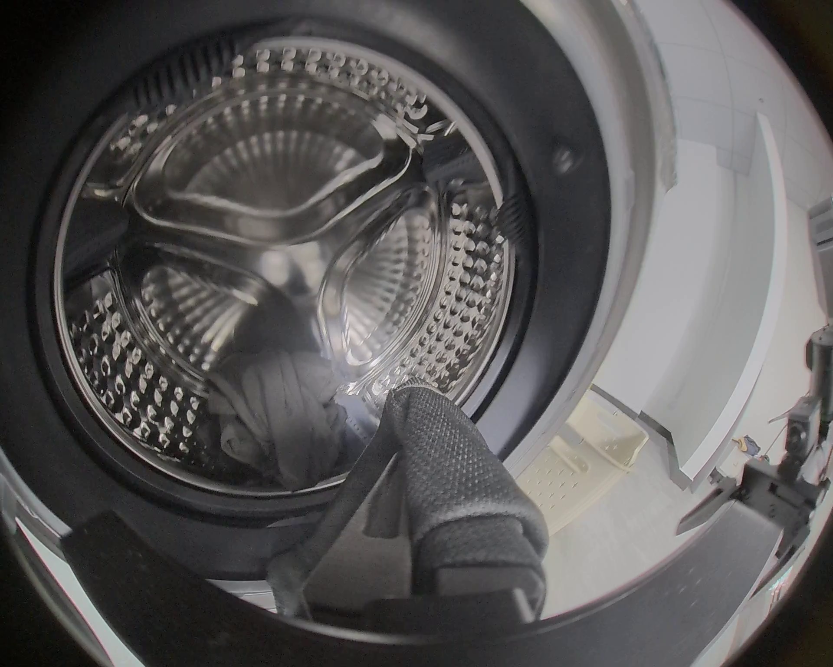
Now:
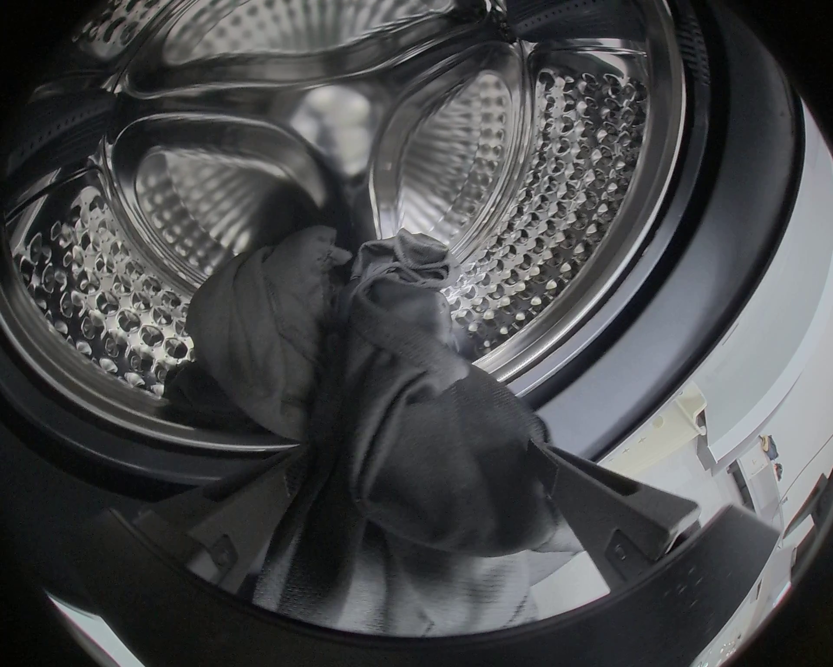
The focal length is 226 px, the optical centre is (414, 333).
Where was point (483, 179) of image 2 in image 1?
[410, 291]
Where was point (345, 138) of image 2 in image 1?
[300, 281]
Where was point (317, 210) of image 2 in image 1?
[283, 330]
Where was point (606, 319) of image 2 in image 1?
[465, 411]
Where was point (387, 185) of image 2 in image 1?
[331, 311]
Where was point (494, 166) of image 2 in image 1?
[418, 280]
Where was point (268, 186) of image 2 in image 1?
[246, 311]
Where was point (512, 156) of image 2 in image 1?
[432, 272]
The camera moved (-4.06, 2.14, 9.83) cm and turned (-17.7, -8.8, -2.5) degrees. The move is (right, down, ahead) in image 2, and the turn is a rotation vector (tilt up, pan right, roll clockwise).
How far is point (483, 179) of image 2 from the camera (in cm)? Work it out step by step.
Match in image 1: (410, 291)
Lens distortion: too large to triangulate
Depth by eye: about 29.0 cm
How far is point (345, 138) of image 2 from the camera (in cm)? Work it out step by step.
Match in image 1: (300, 281)
Lens distortion: too large to triangulate
Depth by eye: about 16.0 cm
